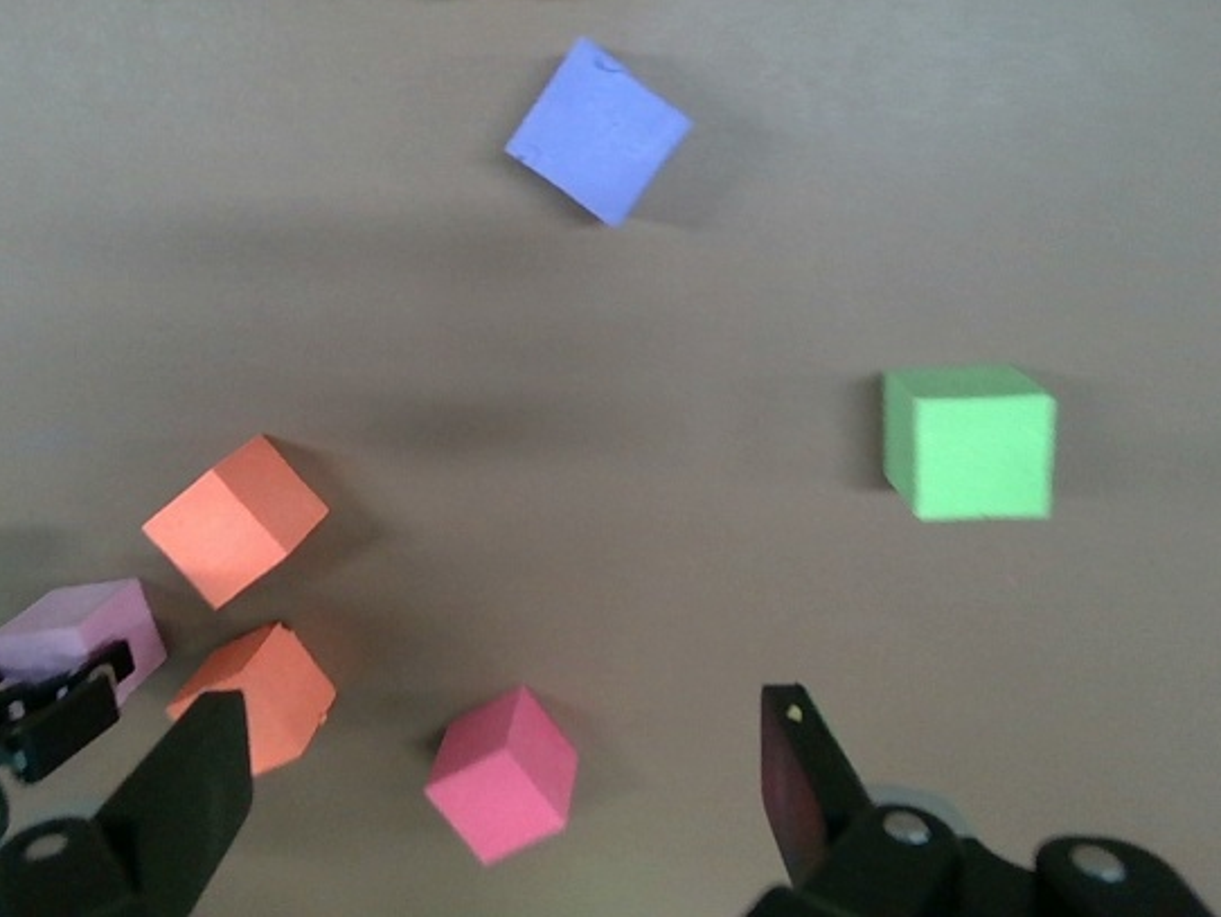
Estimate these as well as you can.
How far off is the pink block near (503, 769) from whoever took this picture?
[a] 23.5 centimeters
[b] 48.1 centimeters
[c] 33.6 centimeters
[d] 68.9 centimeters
b
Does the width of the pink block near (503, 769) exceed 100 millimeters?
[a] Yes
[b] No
b
